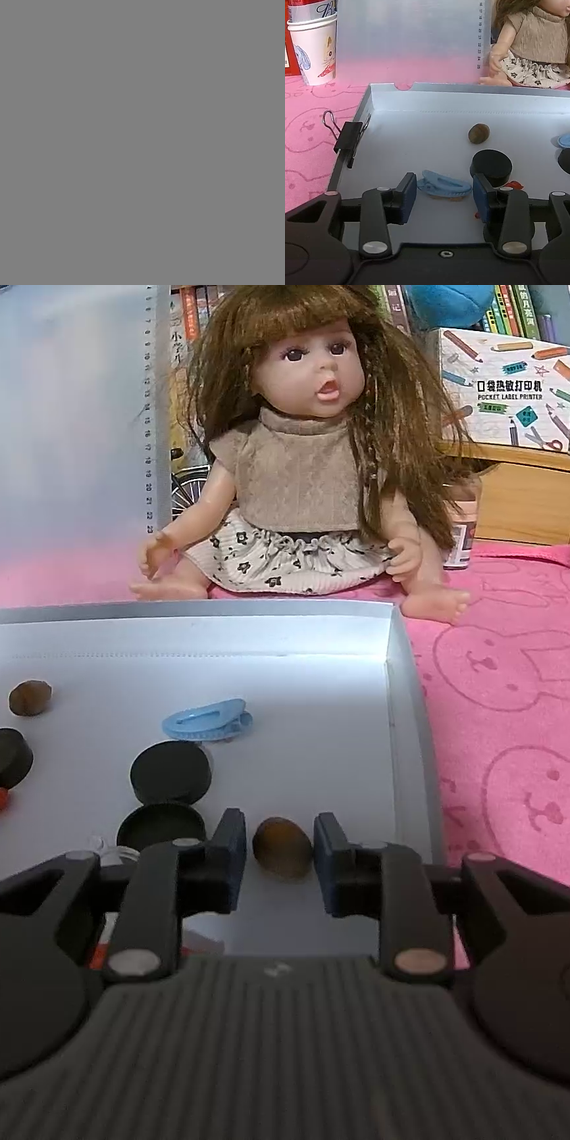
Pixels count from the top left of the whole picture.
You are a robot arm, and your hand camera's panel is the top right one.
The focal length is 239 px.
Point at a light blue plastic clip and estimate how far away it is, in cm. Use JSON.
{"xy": [444, 187], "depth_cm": 16.5}
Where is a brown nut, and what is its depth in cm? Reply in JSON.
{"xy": [479, 134], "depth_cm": 21.7}
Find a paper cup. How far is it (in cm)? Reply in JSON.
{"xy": [315, 28], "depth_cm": 26.0}
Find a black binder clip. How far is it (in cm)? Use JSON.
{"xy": [349, 140], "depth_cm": 16.3}
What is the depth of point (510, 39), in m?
0.335
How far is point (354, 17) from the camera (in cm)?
29.2
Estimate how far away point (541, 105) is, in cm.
27.0
